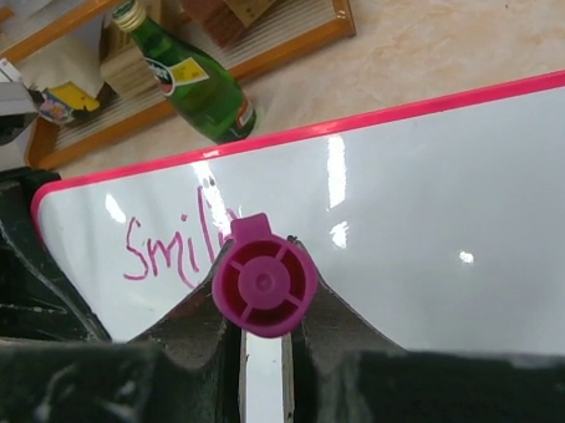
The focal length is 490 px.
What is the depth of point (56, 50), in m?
0.627
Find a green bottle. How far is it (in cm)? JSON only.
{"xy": [189, 67], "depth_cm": 46.8}
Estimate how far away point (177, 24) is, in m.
0.668
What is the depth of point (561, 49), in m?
0.415
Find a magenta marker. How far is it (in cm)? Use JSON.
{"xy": [264, 281], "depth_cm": 7.8}
